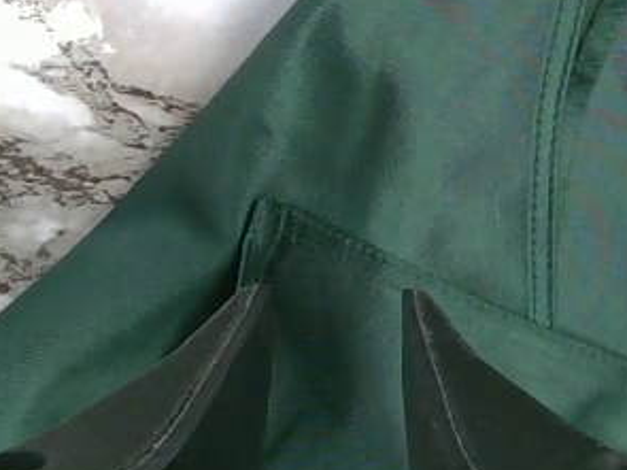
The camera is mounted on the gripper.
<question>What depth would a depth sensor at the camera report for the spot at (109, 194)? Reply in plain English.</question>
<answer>Roughly 7.8 inches from the viewpoint.</answer>
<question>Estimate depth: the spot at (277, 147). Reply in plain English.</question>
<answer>7.4 inches or so.</answer>
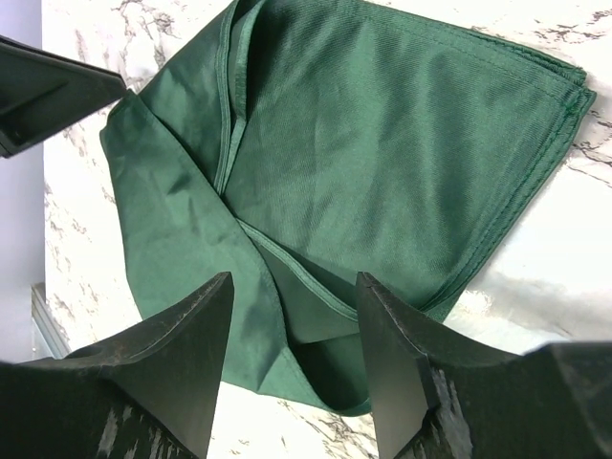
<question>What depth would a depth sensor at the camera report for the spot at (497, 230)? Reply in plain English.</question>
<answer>Roughly 6.0 inches from the viewpoint.</answer>
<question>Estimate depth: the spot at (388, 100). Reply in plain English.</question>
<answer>7.0 inches or so.</answer>
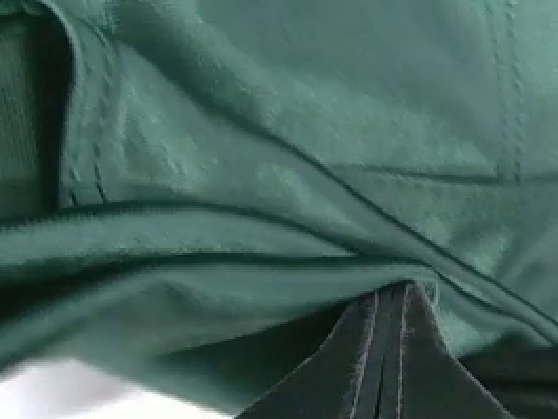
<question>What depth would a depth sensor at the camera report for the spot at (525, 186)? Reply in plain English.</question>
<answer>Roughly 6.5 inches from the viewpoint.</answer>
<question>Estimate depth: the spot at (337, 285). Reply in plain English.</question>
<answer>5.4 inches or so.</answer>
